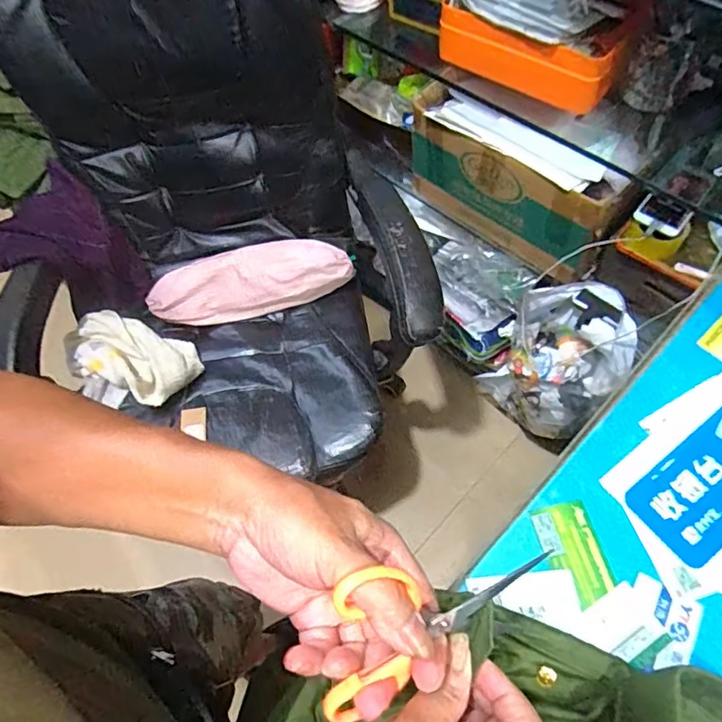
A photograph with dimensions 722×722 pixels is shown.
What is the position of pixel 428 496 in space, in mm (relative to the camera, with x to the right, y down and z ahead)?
(175, 349, 1365)

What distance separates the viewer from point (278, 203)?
3.452 feet

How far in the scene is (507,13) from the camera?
0.848m

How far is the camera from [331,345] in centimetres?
105.9

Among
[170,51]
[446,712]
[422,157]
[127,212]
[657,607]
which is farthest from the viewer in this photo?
[422,157]

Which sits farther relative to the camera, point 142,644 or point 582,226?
point 582,226

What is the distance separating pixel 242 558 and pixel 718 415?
47.6 centimetres

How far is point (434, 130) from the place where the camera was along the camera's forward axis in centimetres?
102.8

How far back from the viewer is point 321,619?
30.8cm

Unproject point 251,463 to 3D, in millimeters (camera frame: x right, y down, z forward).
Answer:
(-62, 58, 298)

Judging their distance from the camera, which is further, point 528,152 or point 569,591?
point 528,152

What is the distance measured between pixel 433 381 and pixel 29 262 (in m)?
0.977

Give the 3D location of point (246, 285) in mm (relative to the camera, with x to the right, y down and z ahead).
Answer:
(-228, -151, 1054)

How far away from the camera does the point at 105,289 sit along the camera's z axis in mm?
1005

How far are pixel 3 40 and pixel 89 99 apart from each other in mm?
130

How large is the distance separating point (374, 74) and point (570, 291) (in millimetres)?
698

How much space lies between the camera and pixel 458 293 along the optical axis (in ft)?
4.186

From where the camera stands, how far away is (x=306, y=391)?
3.294ft

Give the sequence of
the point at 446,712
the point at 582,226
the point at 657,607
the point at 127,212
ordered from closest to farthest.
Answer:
the point at 446,712
the point at 657,607
the point at 582,226
the point at 127,212

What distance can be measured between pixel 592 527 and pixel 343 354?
2.088 feet

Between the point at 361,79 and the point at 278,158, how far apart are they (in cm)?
42.7

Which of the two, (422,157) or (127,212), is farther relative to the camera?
(422,157)

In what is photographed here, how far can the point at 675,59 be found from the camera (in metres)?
0.770
